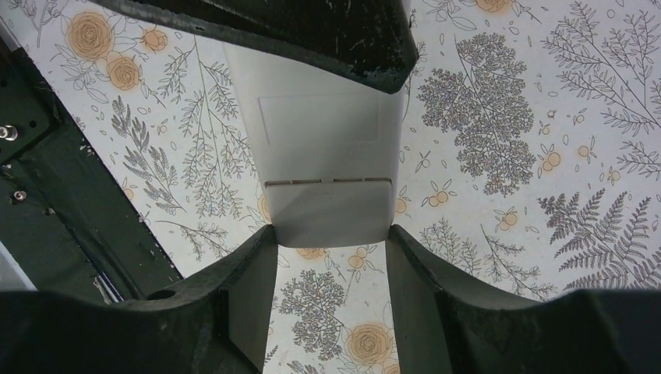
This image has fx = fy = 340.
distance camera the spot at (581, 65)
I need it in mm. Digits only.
266
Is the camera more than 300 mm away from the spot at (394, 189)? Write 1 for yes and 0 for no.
0
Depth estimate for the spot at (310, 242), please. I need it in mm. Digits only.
150
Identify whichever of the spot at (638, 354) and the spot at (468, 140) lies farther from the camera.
spot at (468, 140)
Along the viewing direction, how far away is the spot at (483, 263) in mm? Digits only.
287
